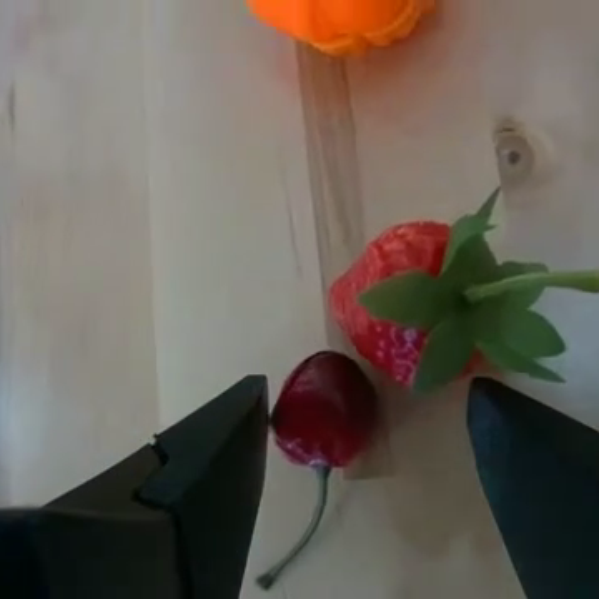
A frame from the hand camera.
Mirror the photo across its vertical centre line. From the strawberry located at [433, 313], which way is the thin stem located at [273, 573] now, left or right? right
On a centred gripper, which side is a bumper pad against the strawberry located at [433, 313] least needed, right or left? left
